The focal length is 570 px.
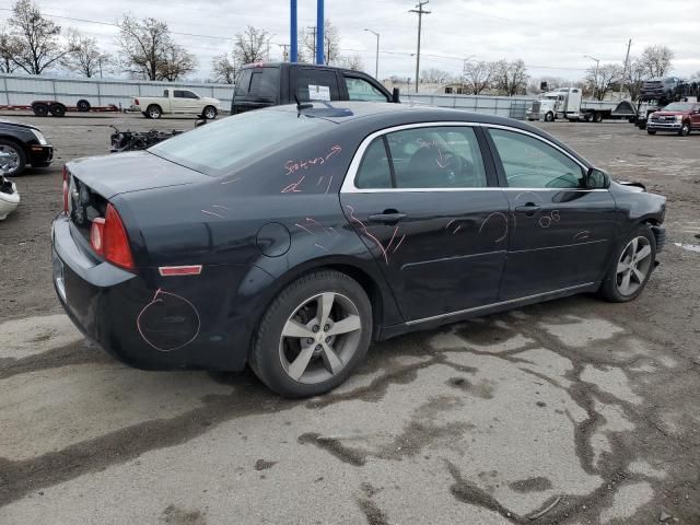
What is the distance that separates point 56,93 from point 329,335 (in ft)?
135

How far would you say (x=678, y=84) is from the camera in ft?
136

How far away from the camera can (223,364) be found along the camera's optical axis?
2.93m

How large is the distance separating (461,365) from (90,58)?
257ft

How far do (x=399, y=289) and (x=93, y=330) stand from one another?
5.45 feet

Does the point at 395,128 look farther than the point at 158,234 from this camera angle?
Yes

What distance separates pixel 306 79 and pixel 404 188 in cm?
571

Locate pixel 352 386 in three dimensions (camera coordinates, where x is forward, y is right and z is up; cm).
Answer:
(340, 2, -74)

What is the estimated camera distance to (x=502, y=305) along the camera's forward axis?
13.0ft

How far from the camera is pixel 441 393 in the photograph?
3.36 m

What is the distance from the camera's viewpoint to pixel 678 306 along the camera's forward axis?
16.3 ft

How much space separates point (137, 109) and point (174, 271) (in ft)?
112

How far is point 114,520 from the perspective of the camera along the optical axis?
90.3 inches

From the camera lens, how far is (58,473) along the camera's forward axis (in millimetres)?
2562

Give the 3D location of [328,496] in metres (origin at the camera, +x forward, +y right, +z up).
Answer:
(2.46, -0.09, -1.01)

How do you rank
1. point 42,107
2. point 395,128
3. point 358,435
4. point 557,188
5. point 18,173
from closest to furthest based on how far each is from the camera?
1. point 358,435
2. point 395,128
3. point 557,188
4. point 18,173
5. point 42,107

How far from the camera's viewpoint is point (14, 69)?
60.8m

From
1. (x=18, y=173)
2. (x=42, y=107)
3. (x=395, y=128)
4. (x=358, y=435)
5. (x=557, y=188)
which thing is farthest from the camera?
(x=42, y=107)

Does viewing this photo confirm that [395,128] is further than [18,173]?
No

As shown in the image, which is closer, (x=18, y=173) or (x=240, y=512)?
(x=240, y=512)

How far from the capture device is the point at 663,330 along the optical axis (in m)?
4.45

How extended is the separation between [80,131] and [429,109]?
20.7m

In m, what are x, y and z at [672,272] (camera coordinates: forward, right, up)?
(5.94, 3.34, -0.11)
